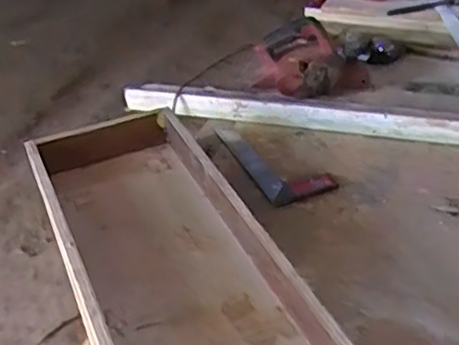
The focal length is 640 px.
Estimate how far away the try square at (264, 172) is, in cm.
121.6
